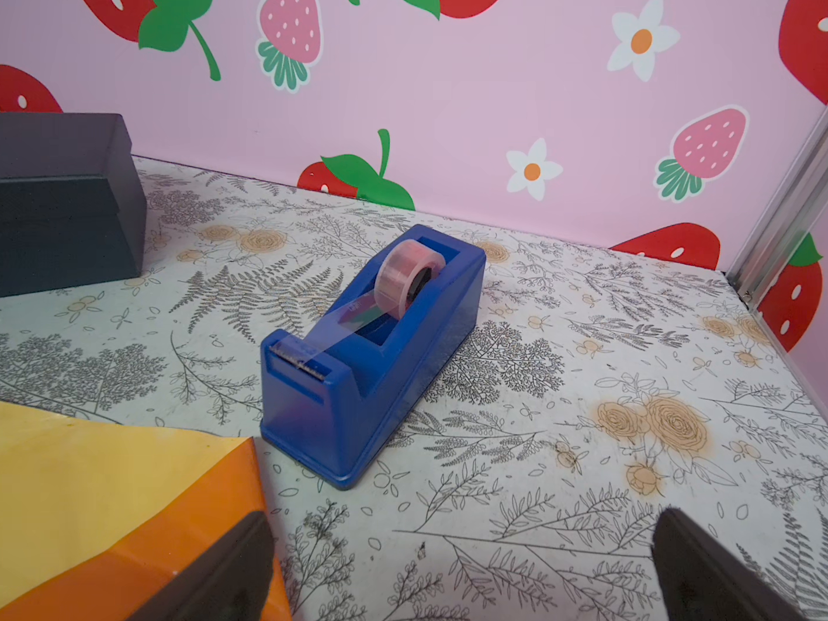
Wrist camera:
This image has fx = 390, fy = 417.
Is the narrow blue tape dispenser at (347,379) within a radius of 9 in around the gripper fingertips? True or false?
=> True.
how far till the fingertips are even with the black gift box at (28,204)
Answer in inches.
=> 7.4 in from the fingertips.
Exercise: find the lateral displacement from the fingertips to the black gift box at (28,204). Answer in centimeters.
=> For the black gift box at (28,204): 27.0 cm left.
